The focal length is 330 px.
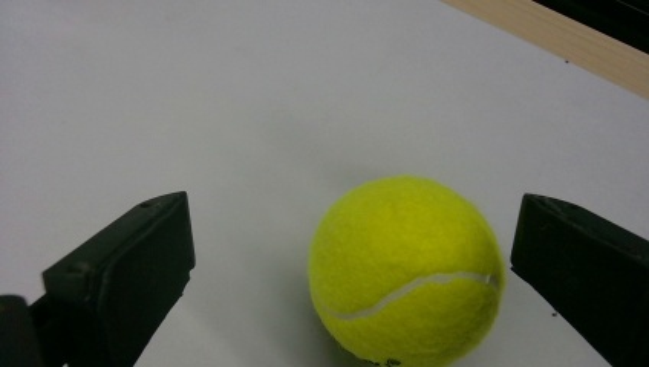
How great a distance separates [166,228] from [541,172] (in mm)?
191

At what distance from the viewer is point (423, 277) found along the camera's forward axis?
0.296 feet

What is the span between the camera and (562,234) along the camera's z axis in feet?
0.247

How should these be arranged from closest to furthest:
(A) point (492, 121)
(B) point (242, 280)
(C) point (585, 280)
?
(C) point (585, 280)
(B) point (242, 280)
(A) point (492, 121)

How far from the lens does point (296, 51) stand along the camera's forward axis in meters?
0.214

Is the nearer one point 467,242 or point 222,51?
point 467,242

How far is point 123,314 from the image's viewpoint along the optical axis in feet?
0.198

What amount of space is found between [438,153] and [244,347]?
0.137 meters

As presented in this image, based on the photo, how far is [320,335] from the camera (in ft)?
0.450

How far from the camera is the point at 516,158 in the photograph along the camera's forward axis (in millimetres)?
186

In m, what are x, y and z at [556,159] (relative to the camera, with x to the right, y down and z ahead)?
(0.133, -0.014, 0.188)

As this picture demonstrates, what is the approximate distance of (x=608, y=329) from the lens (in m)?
0.067

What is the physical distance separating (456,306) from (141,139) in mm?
168

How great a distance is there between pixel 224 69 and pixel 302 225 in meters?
0.112

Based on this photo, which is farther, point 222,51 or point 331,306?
point 222,51

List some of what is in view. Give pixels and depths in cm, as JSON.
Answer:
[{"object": "yellow tennis ball", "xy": [409, 271], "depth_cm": 9.1}]

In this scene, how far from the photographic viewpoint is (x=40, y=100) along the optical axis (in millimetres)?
183

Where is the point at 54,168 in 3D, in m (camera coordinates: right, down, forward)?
(-0.134, -0.008, 0.164)
